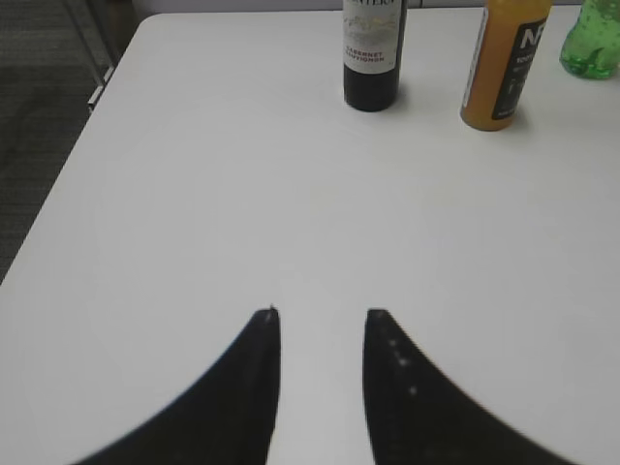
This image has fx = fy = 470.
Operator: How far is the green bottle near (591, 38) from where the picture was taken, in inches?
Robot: 20.3 in
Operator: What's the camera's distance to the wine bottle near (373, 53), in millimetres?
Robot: 483 mm
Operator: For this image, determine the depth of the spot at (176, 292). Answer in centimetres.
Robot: 40.4 cm
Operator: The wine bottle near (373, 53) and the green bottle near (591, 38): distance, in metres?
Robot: 0.241 m
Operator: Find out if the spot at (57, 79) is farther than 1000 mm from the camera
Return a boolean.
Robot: true
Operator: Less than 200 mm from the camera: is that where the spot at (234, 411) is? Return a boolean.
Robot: true
